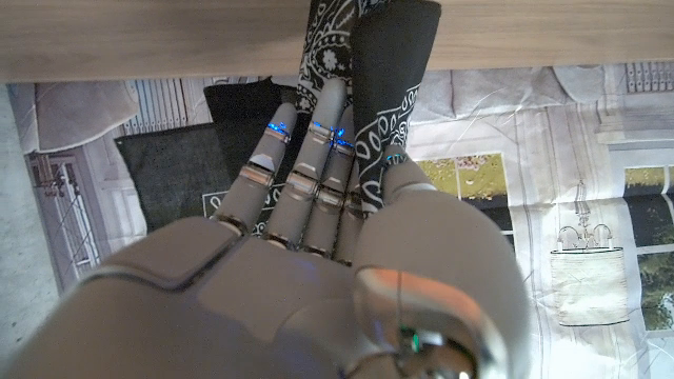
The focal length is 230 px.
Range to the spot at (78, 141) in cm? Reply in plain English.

44.6 cm, roughly.

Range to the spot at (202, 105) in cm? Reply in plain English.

44.6 cm, roughly.

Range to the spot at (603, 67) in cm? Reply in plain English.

40.5 cm, roughly.

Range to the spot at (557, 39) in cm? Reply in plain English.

32.4 cm, roughly.

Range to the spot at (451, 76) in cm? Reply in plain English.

41.0 cm, roughly.

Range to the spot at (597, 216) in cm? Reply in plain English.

38.0 cm, roughly.

